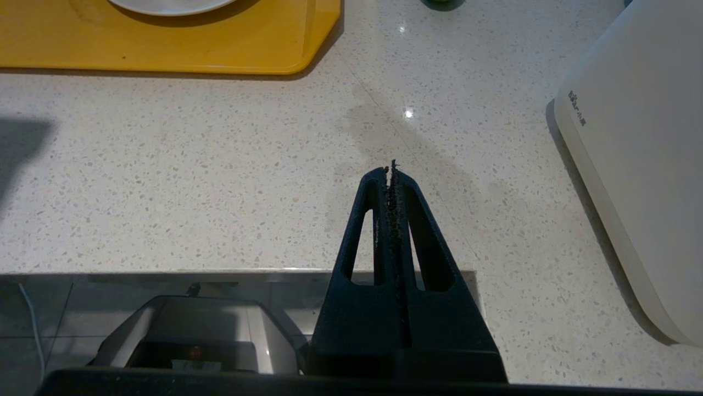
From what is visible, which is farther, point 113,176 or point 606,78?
point 113,176

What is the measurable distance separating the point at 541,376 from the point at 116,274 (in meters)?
0.323

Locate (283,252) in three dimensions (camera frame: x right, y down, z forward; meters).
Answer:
(-0.052, 0.042, 0.280)

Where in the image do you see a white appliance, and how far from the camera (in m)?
(642, 159), 0.231 m

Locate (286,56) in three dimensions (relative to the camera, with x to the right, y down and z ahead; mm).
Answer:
(-62, -142, 353)

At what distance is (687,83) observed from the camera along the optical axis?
0.645ft

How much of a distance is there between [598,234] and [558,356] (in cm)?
10.9

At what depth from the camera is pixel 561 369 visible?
0.822ft

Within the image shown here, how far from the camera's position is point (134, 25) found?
368mm

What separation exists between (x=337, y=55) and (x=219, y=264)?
0.770 ft

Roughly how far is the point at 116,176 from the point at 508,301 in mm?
336

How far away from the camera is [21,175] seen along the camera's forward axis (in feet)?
0.986

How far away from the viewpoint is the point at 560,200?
12.05 inches

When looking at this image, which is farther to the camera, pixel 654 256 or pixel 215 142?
pixel 215 142

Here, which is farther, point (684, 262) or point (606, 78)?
point (606, 78)

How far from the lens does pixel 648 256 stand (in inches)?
9.29

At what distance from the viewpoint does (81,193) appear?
29.6 cm

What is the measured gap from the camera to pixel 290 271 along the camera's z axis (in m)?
0.275
